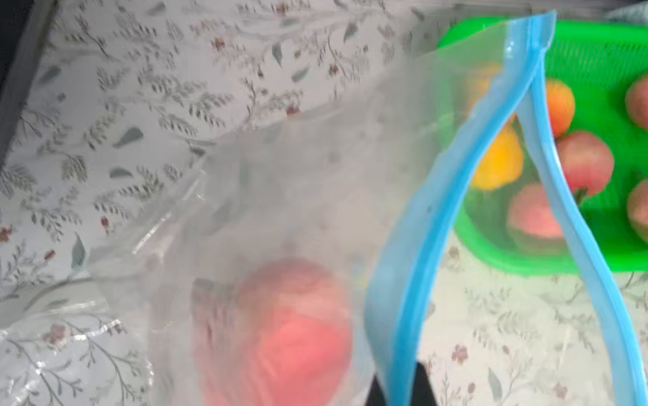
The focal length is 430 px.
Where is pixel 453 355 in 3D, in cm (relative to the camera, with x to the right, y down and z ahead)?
(13.2, 14.0, 43.8)

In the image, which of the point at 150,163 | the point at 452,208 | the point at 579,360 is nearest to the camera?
the point at 452,208

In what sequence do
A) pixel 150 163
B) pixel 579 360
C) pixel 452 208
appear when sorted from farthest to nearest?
pixel 150 163
pixel 579 360
pixel 452 208

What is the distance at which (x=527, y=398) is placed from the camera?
42.3 cm

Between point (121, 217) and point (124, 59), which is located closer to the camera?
point (121, 217)

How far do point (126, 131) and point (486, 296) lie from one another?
1.387 feet

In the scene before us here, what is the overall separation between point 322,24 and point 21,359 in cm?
43.7

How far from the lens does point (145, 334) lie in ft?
1.49

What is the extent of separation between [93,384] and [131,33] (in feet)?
1.17

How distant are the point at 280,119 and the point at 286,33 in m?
0.12

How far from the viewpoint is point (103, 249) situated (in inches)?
18.85

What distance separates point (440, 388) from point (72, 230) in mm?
384

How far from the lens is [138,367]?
1.461 feet

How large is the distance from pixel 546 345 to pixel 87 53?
595 mm

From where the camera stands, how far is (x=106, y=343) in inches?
17.86

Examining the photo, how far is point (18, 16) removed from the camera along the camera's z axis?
592 mm

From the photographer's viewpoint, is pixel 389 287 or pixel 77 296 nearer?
pixel 389 287

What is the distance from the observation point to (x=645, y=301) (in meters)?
0.44

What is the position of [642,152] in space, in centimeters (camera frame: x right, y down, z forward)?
(40.4, -5.7, 48.6)

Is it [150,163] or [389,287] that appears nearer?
[389,287]

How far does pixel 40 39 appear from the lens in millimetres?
556

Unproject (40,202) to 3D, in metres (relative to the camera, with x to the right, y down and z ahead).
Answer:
(-0.272, -0.006, 0.496)

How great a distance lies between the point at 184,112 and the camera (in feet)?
1.72
